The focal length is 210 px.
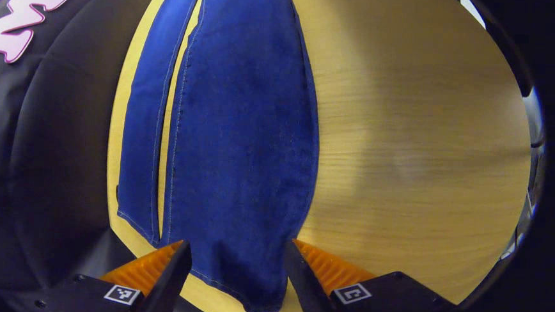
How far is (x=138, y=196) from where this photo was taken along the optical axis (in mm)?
250

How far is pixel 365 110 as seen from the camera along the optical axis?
0.114 m

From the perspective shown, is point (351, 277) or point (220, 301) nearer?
point (351, 277)

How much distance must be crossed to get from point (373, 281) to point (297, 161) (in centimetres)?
9.3

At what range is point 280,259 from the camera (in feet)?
0.450

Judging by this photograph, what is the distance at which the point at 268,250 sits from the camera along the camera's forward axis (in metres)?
0.142

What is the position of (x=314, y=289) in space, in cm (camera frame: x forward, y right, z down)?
(7.4, 2.1, 6.8)

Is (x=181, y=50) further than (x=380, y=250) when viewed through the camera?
Yes

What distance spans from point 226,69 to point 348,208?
157 mm

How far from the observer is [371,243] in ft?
0.364

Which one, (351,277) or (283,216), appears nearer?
(351,277)

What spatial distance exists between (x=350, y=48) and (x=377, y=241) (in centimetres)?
14.1

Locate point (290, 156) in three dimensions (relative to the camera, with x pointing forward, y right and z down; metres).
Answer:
(0.135, 0.009, 0.001)

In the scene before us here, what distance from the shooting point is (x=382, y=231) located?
10.9 cm

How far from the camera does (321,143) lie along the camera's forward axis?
128mm

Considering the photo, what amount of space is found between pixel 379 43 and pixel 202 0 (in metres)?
0.236

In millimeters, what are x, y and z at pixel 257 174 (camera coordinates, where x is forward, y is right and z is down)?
(147, -14, 16)

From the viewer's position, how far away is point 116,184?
0.325 meters

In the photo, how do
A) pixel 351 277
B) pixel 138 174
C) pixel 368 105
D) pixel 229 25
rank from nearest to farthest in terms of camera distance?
pixel 351 277 → pixel 368 105 → pixel 229 25 → pixel 138 174

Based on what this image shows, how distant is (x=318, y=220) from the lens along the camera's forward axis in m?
0.129

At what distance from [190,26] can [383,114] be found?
252 mm

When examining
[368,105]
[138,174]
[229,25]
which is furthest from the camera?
[138,174]

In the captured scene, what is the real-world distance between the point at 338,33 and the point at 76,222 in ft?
1.848
